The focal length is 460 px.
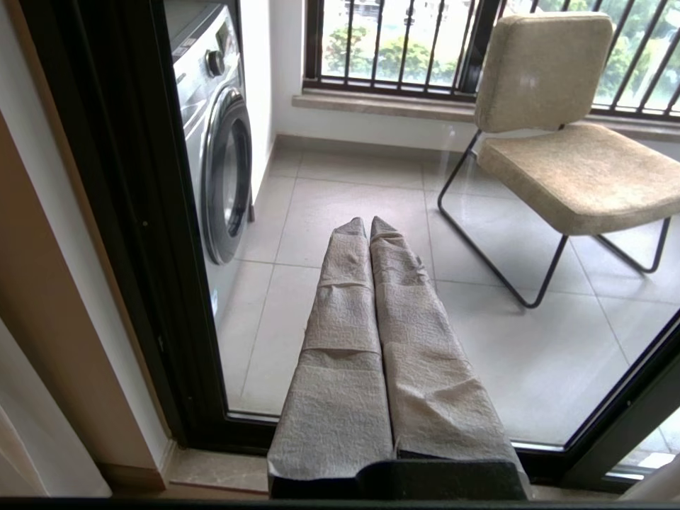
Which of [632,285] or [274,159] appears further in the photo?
[274,159]

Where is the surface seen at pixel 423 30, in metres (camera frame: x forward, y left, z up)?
(2.092, -0.380, 1.003)

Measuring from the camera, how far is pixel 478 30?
207.7cm

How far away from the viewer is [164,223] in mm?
743

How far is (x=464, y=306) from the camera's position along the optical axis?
1.658 metres

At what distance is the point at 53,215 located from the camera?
572 millimetres

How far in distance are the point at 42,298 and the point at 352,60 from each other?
1884mm

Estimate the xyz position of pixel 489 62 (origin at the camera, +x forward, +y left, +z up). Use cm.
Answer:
(163.2, -52.6, 66.8)

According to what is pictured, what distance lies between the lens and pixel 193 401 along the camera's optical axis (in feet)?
3.631

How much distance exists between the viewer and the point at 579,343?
1574 millimetres

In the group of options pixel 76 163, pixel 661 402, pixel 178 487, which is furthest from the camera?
pixel 178 487

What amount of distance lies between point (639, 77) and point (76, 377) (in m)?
2.479

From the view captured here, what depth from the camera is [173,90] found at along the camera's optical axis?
61.9 centimetres

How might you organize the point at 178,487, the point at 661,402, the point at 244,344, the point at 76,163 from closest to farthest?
the point at 76,163
the point at 661,402
the point at 178,487
the point at 244,344

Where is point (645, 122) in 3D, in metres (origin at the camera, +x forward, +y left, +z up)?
(2.199, -1.442, 0.621)

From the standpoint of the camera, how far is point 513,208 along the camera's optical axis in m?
2.071

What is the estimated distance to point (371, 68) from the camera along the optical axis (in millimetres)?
2218

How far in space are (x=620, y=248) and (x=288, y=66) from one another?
5.342 feet

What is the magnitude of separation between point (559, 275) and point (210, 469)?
1.425 m

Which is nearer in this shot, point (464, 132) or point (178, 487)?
point (178, 487)

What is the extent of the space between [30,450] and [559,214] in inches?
57.26

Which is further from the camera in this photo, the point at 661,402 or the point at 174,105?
the point at 661,402

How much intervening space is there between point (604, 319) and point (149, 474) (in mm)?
1543
